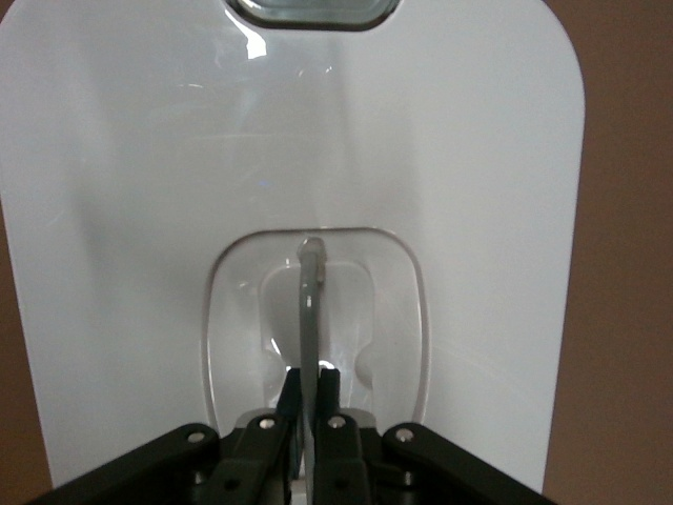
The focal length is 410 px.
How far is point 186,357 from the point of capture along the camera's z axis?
21.4 cm

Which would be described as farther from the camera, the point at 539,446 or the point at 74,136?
the point at 539,446

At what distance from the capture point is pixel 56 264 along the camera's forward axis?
0.196 metres

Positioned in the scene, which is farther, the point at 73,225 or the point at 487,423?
the point at 487,423

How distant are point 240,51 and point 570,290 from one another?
0.223m

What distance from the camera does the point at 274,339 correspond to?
0.211 m

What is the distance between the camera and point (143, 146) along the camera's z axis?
0.193 meters

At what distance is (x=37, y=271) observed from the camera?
0.195 metres

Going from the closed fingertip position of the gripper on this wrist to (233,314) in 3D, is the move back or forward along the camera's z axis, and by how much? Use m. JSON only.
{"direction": "forward", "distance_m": 0.050}

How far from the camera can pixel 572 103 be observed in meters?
0.205

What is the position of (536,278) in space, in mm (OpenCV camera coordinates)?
(110, 12, 226)

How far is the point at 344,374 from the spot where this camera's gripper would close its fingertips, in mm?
58

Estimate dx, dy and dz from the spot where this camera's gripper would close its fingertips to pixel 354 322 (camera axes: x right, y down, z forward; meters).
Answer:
(0.018, -0.027, 0.056)

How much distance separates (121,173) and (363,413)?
0.161m

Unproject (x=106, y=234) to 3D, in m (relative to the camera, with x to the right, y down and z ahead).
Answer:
(-0.113, -0.011, 0.197)

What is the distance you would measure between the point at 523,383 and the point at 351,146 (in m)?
0.170

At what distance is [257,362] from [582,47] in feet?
0.783

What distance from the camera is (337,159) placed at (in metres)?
0.204

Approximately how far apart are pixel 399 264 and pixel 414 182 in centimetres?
4.5

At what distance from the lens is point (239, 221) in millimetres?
208

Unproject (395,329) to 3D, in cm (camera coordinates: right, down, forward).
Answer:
(3.1, 4.0, 22.5)

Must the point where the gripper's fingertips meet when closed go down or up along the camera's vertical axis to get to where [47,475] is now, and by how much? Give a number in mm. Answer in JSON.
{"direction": "down", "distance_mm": 53}

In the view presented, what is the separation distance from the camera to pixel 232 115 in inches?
7.67

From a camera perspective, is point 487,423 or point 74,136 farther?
point 487,423
